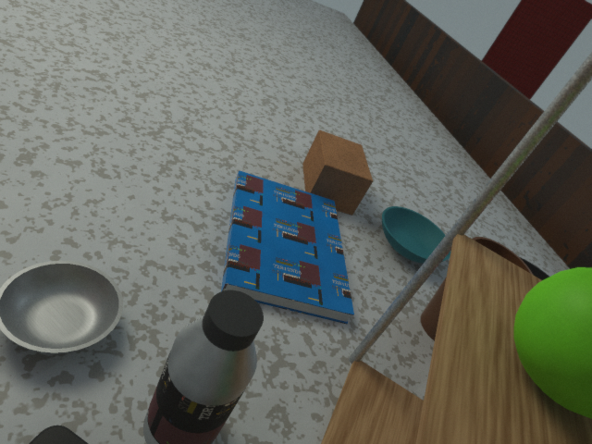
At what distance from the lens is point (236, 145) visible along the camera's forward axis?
0.621 m

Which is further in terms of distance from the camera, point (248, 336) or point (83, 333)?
point (83, 333)

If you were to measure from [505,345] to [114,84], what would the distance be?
581 millimetres

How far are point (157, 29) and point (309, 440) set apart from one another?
764 mm

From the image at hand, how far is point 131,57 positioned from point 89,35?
7.5cm

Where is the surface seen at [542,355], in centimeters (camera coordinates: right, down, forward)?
(11.0, 6.0, 20.1)

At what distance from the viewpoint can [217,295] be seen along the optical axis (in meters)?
0.239

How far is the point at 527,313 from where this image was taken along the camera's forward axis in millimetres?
213

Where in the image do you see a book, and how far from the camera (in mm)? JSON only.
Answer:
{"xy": [287, 250], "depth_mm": 468}

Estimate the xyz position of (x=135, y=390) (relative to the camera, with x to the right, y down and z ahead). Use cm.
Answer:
(-11.2, 11.8, 31.3)

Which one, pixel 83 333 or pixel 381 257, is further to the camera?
pixel 381 257

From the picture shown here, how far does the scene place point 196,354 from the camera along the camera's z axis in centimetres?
23.6

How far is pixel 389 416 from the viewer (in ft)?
1.224

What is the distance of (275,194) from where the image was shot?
538 mm

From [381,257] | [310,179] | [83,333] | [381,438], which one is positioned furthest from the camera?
[310,179]

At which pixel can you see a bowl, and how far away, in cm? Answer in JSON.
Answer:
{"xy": [411, 233], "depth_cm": 61.5}

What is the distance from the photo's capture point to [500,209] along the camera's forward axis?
819mm

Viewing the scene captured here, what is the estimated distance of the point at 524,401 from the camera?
0.211 metres

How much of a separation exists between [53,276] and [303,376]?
8.40 inches
